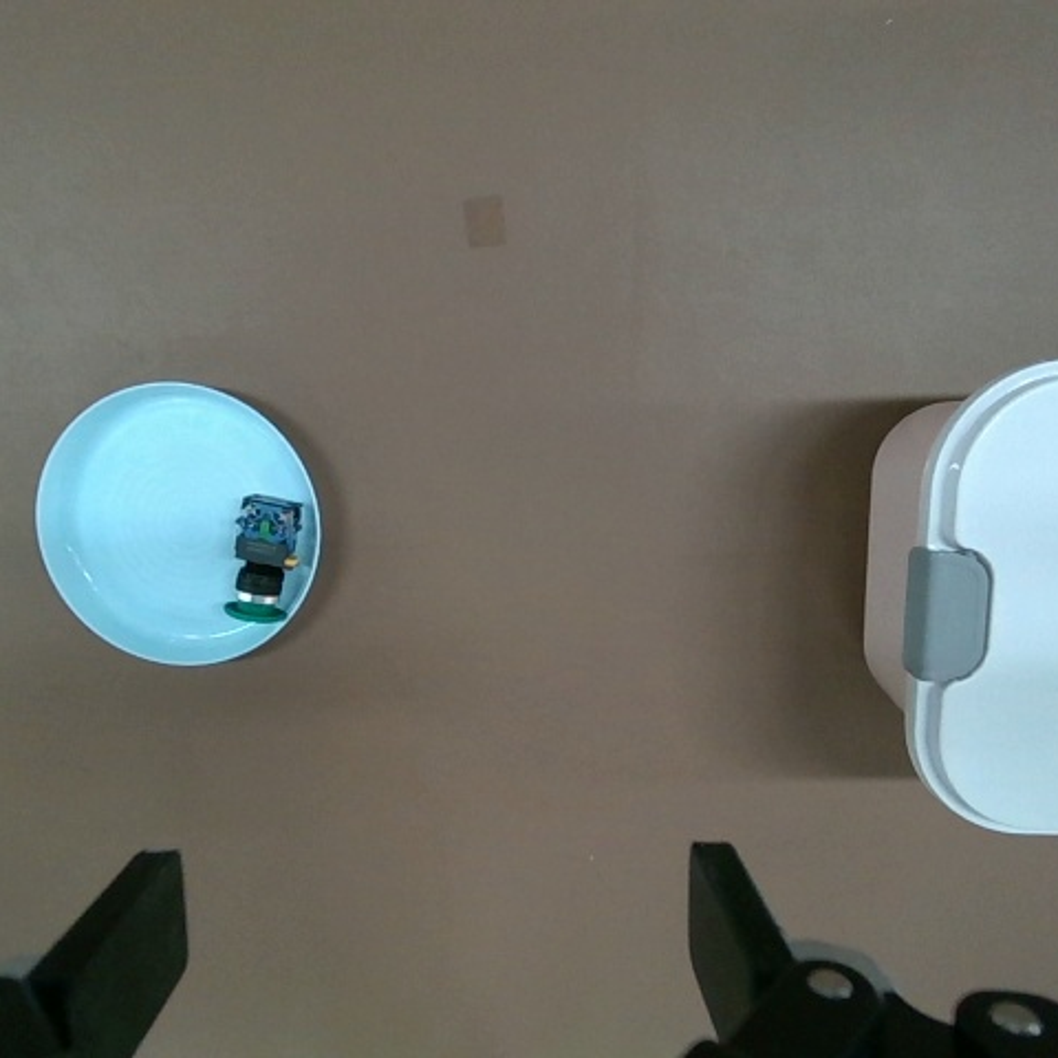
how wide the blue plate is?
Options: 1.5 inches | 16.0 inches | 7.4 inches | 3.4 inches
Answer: 7.4 inches
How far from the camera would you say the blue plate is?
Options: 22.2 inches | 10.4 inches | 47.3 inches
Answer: 22.2 inches
